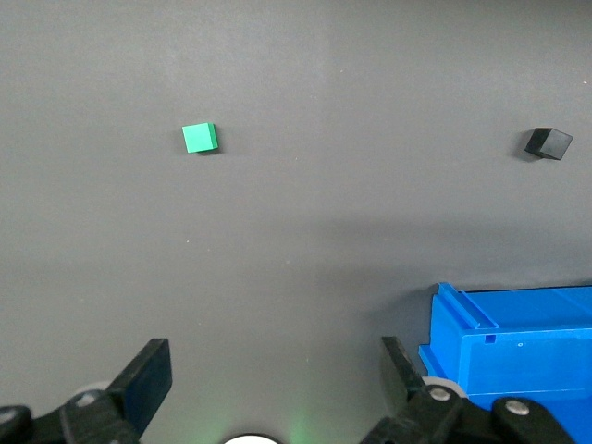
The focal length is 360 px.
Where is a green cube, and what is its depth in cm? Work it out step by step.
Position in the image: (199, 139)
Endpoints: (184, 141), (216, 135)
Apparent size = sqrt((216 - 184)^2 + (141 - 135)^2) = 33 px
True size: about 4.5 cm
Depth = focal length * true size / apparent size = 360 * 4.5 / 33 = 49.1 cm
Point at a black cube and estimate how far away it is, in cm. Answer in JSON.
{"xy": [548, 142], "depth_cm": 49.7}
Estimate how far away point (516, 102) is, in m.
0.508
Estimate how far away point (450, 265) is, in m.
0.570
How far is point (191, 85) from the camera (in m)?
0.498
